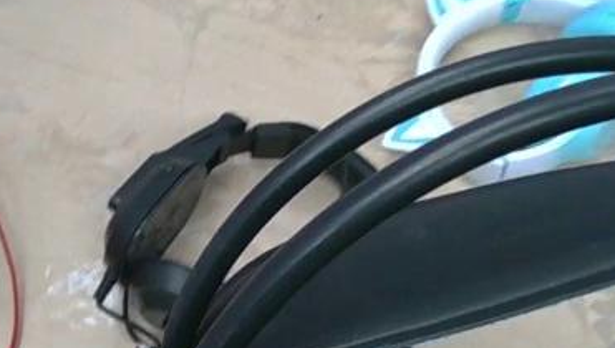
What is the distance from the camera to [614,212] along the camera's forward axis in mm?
112

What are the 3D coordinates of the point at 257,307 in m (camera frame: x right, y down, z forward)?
(-0.007, 0.019, 0.102)

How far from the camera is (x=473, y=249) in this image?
110 mm

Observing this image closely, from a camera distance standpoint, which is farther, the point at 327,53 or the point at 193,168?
the point at 327,53

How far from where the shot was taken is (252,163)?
500mm

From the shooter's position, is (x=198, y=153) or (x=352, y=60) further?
(x=352, y=60)

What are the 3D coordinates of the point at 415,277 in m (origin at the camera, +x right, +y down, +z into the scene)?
(0.016, 0.016, 0.107)

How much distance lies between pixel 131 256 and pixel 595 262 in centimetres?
32.2

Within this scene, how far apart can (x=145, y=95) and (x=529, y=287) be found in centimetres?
45.2

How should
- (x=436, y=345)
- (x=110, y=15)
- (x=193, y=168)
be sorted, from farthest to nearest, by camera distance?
(x=110, y=15)
(x=436, y=345)
(x=193, y=168)

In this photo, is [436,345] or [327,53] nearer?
[436,345]

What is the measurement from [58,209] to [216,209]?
0.350 ft

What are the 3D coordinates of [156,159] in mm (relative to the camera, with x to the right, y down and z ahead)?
(-89, -8, 413)

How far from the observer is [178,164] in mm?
413

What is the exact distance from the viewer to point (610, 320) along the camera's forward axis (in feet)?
1.605

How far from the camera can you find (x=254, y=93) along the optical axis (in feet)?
1.768

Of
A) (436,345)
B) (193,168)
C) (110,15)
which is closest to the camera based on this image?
(193,168)

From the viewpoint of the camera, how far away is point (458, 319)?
104 millimetres

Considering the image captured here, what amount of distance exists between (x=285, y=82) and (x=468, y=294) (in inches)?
17.87

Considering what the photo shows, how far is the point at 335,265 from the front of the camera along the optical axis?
112mm

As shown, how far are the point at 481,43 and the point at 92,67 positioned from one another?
30.5 centimetres

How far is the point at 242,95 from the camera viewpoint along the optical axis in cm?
53.7

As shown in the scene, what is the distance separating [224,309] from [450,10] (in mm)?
507
